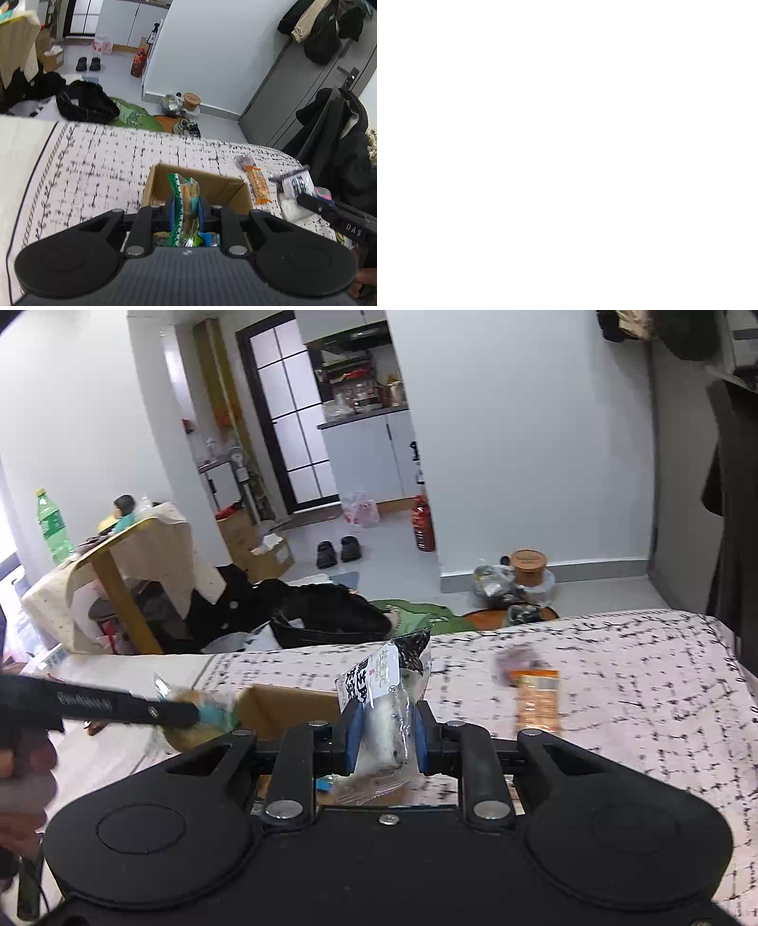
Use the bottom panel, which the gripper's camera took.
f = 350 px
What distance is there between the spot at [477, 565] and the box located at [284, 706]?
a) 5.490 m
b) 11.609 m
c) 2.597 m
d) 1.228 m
d
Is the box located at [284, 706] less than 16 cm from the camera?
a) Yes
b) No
b
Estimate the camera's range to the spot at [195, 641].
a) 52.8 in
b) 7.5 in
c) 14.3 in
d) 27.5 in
a
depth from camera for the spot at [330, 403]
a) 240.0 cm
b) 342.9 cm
a
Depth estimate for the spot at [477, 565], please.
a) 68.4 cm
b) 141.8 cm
b
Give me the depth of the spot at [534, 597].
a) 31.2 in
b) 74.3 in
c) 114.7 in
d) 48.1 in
d
